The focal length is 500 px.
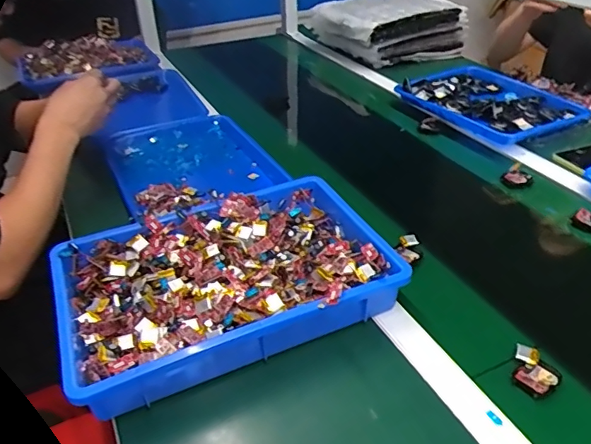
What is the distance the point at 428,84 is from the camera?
1.066 metres

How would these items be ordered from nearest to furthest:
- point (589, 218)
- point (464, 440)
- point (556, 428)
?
point (464, 440) < point (556, 428) < point (589, 218)

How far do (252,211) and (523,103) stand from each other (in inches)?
24.70

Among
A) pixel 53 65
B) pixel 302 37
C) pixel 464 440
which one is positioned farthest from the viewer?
pixel 302 37

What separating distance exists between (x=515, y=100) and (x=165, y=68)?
0.799 metres

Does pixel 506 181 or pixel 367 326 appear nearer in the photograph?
pixel 367 326

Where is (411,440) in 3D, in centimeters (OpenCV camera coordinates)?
(10.4, 19.7, 45.5)

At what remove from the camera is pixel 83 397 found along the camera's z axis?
44.6 cm

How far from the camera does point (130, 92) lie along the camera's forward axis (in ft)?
3.719

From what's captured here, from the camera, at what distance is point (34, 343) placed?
2.850 feet

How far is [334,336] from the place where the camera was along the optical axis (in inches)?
22.12

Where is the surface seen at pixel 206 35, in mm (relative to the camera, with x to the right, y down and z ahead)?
(-353, -735, 1988)

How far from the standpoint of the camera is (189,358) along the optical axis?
18.72 inches

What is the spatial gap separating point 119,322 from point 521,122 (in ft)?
2.453

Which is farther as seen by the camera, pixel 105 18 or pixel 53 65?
pixel 105 18

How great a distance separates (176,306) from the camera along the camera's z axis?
55.3 centimetres

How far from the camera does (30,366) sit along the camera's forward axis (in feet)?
2.883

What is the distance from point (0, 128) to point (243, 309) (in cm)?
61.7

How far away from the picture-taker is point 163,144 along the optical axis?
0.949 m

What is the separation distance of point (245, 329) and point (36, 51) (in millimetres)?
1251

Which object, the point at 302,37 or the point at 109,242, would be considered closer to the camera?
the point at 109,242

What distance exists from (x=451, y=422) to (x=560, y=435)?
0.412ft

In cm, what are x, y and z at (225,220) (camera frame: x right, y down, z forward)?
(-9.0, -0.1, 64.2)
